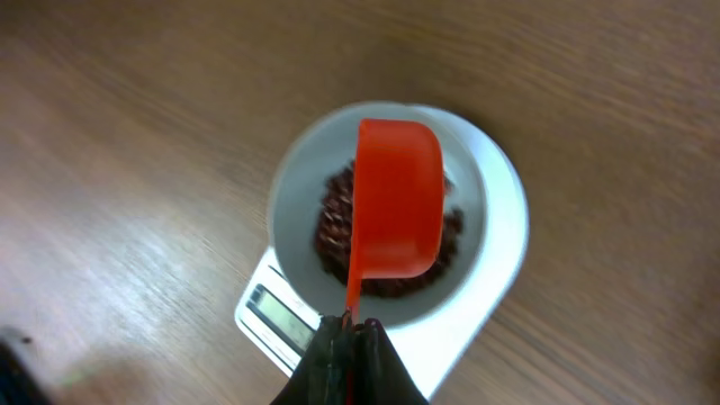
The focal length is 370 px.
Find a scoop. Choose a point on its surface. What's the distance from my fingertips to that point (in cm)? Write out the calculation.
Where the fingertips would meet: at (356, 336), depth: about 9.5 cm
Scoop: at (398, 192), depth: about 10.3 cm
Forward = object depth - fingertip depth = 10.3 - 9.5 = 0.8 cm
Right of the fingertips: about 1.2 cm
Down from the fingertips: about -3.7 cm
Total distance = sqrt(forward^2 + right^2 + down^2) = sqrt(0.8^2 + 1.2^2 + (-3.7)^2) = 4.0 cm
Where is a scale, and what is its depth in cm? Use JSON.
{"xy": [278, 321], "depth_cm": 27.8}
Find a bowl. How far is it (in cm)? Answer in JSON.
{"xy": [321, 153], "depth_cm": 22.2}
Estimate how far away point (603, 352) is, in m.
0.220
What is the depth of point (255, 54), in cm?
34.3
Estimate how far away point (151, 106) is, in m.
0.383
